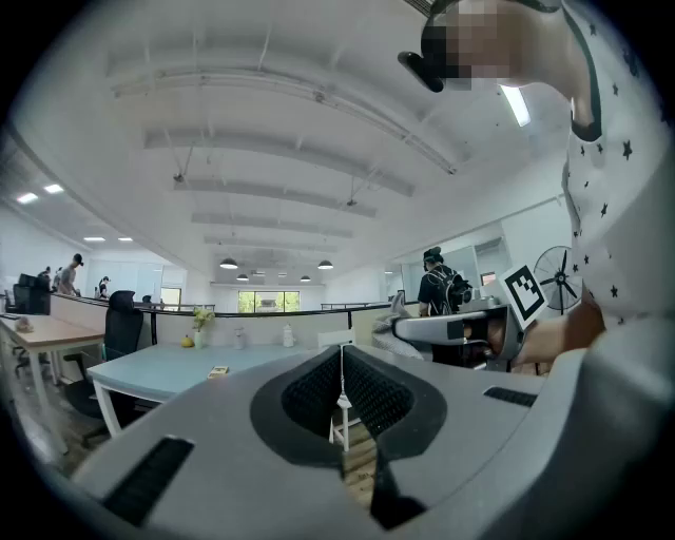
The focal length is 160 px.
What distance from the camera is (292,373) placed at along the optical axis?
0.227ft

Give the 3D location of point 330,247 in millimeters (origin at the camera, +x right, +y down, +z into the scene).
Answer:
(-341, -901, 6443)

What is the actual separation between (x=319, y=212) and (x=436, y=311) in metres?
4.19

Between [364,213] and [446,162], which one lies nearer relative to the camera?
[446,162]

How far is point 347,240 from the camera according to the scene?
241.87 inches

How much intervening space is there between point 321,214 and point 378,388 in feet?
16.27

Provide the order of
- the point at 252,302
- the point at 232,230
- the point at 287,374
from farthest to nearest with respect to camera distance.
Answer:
the point at 252,302 → the point at 232,230 → the point at 287,374

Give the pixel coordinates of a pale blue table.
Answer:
[158, 372]

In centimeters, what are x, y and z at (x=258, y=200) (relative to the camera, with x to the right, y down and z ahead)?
(-210.2, -180.0, 373.6)

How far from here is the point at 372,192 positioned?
369.3 centimetres

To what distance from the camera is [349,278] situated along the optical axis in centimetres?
583.5

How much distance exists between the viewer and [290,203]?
13.176ft

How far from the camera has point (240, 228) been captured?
4621 millimetres

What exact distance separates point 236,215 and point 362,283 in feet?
15.13

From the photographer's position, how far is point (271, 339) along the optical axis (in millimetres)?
1231

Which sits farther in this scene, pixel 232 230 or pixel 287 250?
pixel 287 250

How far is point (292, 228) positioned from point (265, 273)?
2.23 metres

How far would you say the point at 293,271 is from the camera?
6.21 metres
